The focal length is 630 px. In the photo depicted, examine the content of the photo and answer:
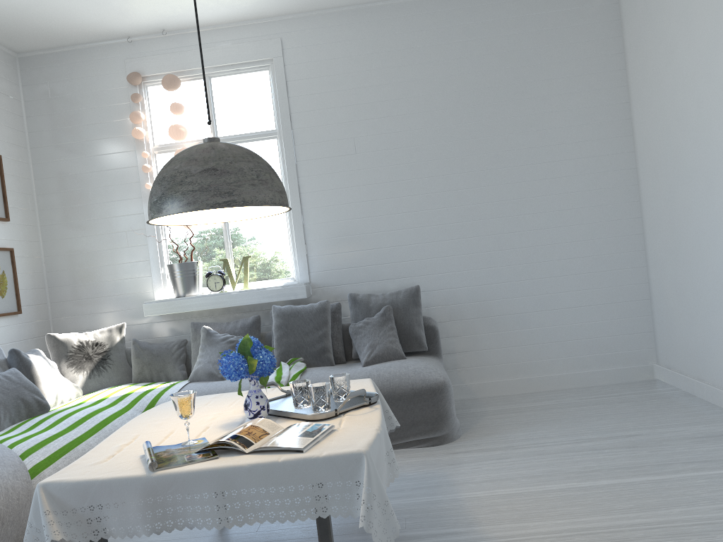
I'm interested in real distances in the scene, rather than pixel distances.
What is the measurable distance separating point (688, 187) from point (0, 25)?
569 centimetres

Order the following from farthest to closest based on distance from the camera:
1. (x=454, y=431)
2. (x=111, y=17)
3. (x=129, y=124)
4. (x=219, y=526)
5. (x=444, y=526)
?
(x=129, y=124) → (x=111, y=17) → (x=454, y=431) → (x=444, y=526) → (x=219, y=526)

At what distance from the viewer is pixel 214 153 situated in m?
2.45

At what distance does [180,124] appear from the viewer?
5.71 m

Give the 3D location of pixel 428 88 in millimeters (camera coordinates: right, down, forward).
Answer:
(614, -1766, 5701)

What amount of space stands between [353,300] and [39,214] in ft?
10.3

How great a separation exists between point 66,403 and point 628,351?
15.6 feet

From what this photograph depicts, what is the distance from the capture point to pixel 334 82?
575cm

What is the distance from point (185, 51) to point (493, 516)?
15.9 ft

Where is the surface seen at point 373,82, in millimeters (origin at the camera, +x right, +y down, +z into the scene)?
(107, -1825, 5727)

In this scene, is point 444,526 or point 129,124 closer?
point 444,526

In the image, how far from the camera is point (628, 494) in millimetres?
3181

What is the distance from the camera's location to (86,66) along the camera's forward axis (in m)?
5.88

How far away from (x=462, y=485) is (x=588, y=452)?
2.92 feet

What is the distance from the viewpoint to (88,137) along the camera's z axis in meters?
5.89

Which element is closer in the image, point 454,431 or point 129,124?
point 454,431

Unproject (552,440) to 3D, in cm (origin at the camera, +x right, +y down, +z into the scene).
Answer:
(129, 106, 421)

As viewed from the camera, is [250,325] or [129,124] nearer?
[250,325]

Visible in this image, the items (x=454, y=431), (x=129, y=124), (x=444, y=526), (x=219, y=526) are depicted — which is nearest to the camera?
(x=219, y=526)

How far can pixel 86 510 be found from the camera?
206 centimetres

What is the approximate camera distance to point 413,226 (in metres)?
5.75

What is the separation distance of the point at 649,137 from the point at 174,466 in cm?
477

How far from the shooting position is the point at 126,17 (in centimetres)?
540
